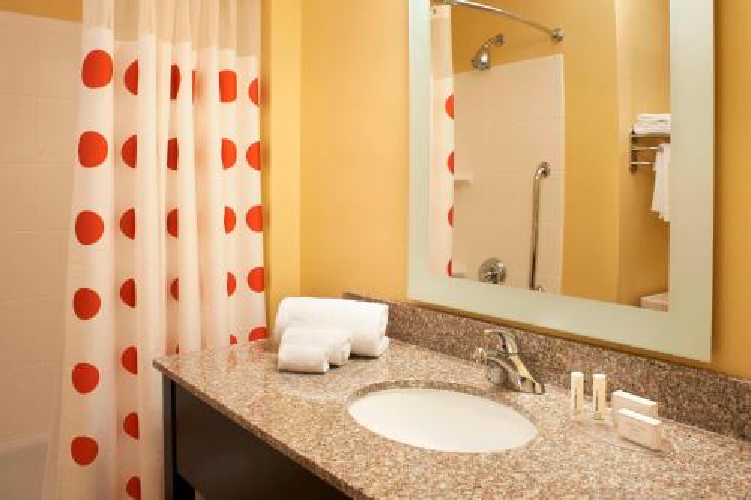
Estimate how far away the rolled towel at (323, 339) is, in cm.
130.4
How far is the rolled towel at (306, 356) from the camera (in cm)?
125.4
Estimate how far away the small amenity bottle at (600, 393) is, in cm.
100.1
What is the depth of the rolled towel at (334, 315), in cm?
139.0
